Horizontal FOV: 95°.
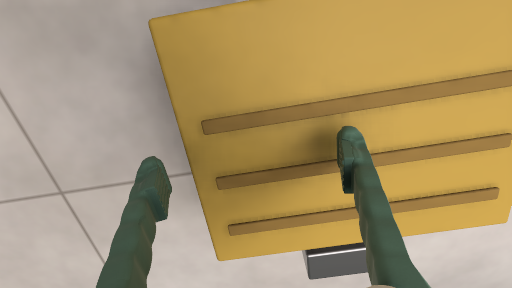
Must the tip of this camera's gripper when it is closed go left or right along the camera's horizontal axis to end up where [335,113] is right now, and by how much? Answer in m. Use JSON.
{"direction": "right", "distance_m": 0.064}

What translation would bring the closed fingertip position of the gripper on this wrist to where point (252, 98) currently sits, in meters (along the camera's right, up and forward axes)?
(0.001, 0.046, 0.000)

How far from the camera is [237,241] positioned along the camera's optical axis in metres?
0.225

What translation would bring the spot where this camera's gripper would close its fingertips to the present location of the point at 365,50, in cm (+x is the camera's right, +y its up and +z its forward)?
(8.1, 7.8, -1.1)

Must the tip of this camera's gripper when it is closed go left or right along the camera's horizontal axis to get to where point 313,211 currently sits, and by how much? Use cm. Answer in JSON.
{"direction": "right", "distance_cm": 5.6}

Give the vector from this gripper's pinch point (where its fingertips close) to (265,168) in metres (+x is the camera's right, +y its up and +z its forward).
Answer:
(0.012, -0.009, 0.021)

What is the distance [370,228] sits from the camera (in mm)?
89

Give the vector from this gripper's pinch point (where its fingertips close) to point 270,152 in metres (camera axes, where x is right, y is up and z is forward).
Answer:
(0.016, 0.005, 0.016)

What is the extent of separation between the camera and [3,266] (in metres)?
0.427

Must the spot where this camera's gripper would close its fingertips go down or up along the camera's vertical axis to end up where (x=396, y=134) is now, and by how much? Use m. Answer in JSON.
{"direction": "up", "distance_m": 0.020}

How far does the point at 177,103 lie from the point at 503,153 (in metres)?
0.267

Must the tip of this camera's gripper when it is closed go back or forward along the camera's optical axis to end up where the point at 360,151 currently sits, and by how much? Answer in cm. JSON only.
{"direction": "back", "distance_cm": 3.7}

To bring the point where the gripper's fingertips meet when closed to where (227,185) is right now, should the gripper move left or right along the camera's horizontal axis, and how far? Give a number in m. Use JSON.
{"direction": "left", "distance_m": 0.020}

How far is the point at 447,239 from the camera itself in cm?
42.2

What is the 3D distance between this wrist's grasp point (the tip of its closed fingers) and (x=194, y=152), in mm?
49

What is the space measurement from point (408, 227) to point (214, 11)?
247 millimetres

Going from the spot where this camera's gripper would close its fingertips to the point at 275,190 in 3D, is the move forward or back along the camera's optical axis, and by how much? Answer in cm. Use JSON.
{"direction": "forward", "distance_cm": 2.9}

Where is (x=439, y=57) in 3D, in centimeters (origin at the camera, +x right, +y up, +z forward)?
(13.0, 6.2, 16.8)

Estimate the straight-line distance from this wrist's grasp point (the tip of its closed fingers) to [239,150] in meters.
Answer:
0.019

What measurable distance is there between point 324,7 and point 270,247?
20.6 cm
